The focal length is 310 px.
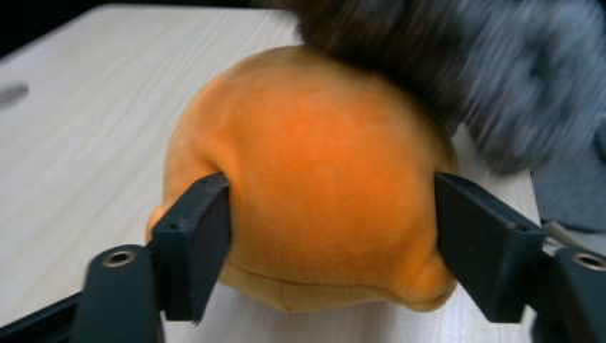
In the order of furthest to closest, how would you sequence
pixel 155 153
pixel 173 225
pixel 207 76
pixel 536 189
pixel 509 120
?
pixel 536 189, pixel 207 76, pixel 155 153, pixel 509 120, pixel 173 225

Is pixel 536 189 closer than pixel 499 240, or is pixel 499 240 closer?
pixel 499 240

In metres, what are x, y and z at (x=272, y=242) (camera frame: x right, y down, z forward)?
(-0.008, 0.019, 0.086)

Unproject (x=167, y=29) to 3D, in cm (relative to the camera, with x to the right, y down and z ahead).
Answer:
(-18.6, -19.6, 42.4)

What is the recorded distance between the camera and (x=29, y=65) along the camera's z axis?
393 mm

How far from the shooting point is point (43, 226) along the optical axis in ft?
0.72

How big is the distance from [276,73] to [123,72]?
0.34 meters

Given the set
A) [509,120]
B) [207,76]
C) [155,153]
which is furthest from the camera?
[207,76]

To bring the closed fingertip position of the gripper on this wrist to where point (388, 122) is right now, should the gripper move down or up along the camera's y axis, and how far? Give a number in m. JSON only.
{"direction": "up", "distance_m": 0.021}

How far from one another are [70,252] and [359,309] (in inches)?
7.41

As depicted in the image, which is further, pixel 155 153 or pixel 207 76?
pixel 207 76

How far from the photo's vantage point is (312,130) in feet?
0.27

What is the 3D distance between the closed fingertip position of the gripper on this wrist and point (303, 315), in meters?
0.09

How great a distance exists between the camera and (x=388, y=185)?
0.264ft

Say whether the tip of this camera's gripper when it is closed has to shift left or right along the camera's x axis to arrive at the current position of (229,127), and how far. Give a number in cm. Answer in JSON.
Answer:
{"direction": "left", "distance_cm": 3.1}

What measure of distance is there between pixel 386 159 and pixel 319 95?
0.03m

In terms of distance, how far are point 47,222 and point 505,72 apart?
283mm

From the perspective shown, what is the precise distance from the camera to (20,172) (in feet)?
0.85

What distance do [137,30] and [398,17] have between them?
454 mm

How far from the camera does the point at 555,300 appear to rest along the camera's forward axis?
0.200ft

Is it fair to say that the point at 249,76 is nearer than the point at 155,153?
Yes

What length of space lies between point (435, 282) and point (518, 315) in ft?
0.06

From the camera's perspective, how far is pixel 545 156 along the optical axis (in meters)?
0.09

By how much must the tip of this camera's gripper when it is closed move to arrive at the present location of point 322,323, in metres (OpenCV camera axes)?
(0.000, 0.071, 0.047)

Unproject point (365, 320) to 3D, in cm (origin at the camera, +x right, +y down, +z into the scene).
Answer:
(3.2, 7.7, 15.9)

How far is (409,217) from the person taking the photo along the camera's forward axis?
0.08 metres

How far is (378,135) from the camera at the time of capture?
0.08 meters
